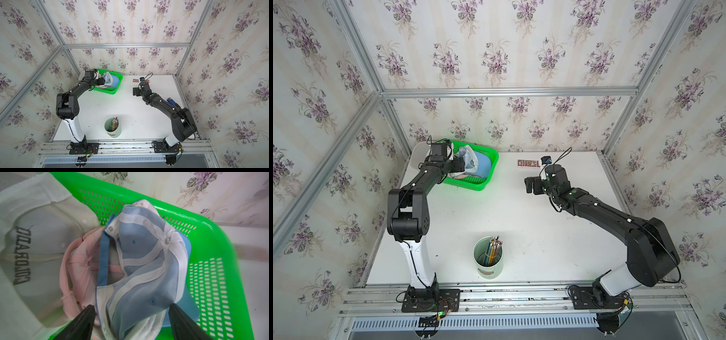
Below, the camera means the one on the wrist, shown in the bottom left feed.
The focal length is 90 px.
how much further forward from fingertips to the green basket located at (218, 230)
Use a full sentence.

The gripper's remaining advance to be level with the green basket located at (218, 230) is 12.8 cm.

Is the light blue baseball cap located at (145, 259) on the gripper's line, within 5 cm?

yes

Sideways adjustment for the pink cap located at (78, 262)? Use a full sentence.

Relative to the jaws, the side-to-side position of the pink cap located at (78, 262) is 8.7 cm left.

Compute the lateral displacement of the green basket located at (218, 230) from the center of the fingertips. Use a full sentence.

The sideways correction needed to align the end effector with the green basket located at (218, 230) is 17.3 cm right.

